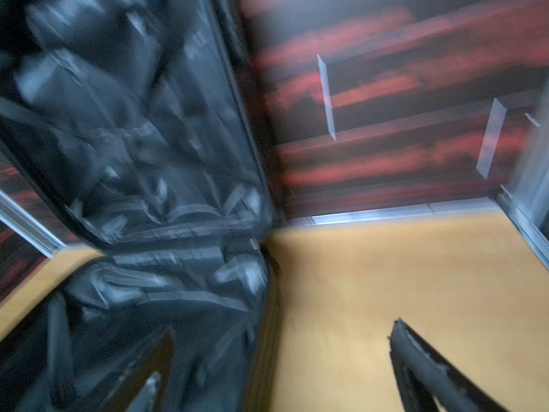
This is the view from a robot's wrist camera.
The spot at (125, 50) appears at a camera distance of 0.312 m.
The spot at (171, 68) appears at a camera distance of 0.319 m.
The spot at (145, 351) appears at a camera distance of 0.080 m.
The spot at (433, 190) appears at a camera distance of 0.409 m.
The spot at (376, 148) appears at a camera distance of 0.381 m.
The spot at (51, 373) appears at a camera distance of 0.339 m.
